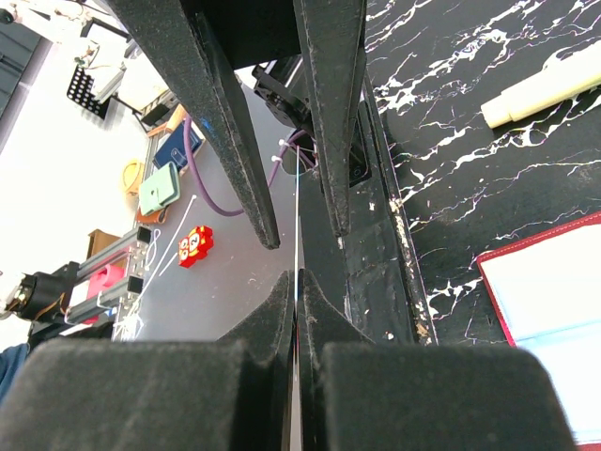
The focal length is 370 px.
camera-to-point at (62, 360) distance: 3.2 cm
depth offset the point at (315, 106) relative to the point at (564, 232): -18.6 cm
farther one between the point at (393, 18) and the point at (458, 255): the point at (393, 18)
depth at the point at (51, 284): 83.8 cm
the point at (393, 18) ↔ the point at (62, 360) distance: 60.5 cm
